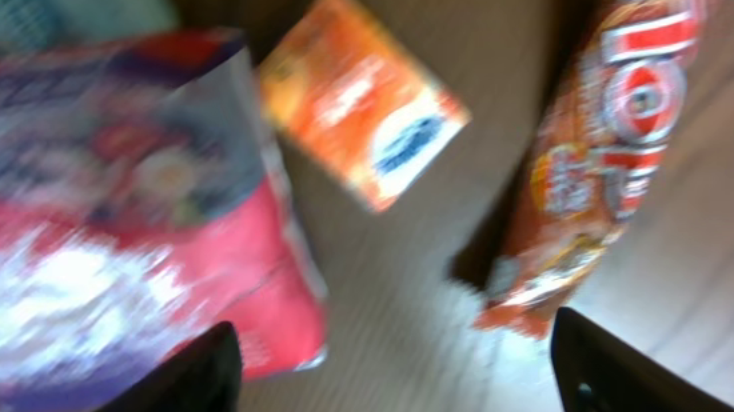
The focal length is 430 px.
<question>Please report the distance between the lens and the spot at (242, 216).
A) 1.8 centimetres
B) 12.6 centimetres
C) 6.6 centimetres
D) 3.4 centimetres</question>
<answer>B</answer>
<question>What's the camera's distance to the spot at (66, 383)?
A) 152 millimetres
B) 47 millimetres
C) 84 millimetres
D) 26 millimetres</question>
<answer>A</answer>
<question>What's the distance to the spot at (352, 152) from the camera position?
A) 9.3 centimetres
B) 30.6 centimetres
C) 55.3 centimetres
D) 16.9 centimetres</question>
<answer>D</answer>
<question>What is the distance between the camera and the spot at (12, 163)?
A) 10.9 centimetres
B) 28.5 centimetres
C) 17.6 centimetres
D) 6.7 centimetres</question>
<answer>A</answer>
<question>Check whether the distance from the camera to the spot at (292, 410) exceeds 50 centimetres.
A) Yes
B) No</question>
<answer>B</answer>
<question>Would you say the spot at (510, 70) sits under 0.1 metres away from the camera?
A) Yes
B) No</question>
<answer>B</answer>
